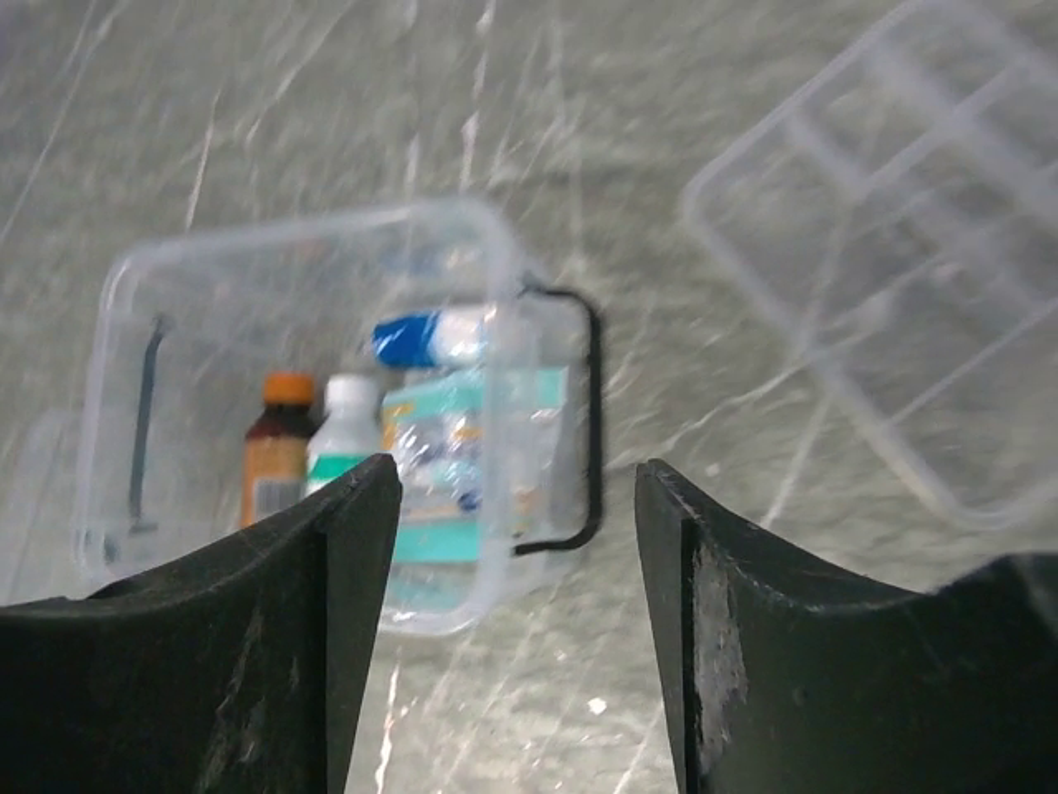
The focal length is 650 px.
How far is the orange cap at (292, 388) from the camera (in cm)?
37.0
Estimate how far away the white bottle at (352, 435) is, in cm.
35.5
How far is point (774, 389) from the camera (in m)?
0.32
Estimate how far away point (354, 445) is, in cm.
34.7
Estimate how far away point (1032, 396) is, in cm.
27.9
